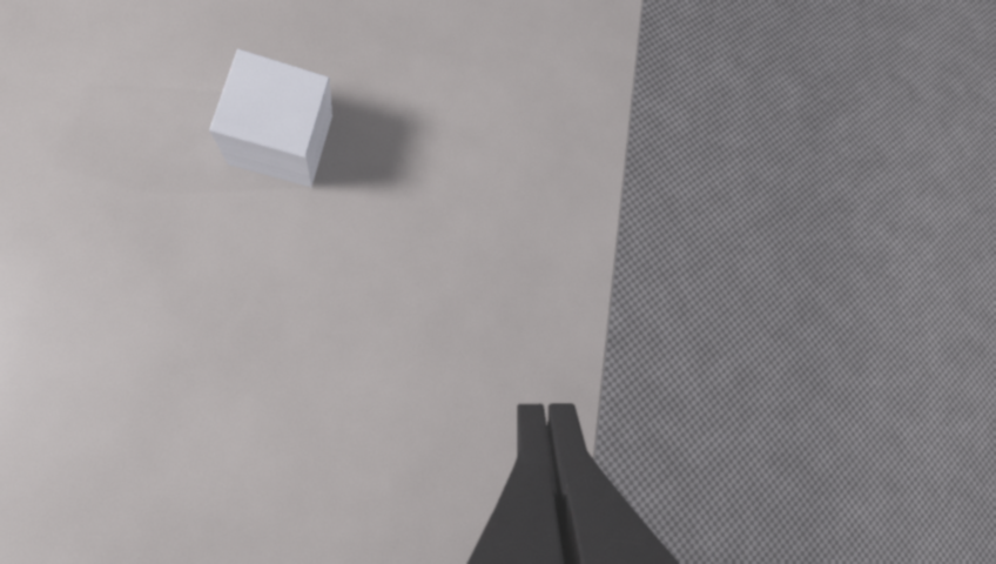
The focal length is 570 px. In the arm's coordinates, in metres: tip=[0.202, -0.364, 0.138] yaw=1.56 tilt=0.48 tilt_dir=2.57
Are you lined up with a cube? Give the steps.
Cube: at (273, 118)
Going straight down, the gripper lands at: (465, 416)
Offset right in the picture ≈ -0.084 m
Offset up in the picture ≈ 0.117 m
Picture right, in the arm's axes = (cos(yaw), sin(yaw)) = (cos(1.56), sin(1.56)) = (0.011, 1.000)
Picture up, in the arm's axes = (-sin(yaw), cos(yaw)) = (-1.000, 0.011)
Move = offset right × picture right + offset up × picture up = -0.084 × (0.011, 1.000) + 0.117 × (-1.000, 0.011) = (-0.118, -0.083) m
Target = tip + move = (0.202, -0.364) + (-0.118, -0.083) = (0.084, -0.447) m
Distance to move = √((-0.118)² + (-0.083)²) = 0.144 m
Lined up (within 0.02 m)? 0.144 ≥ 0.02, so no
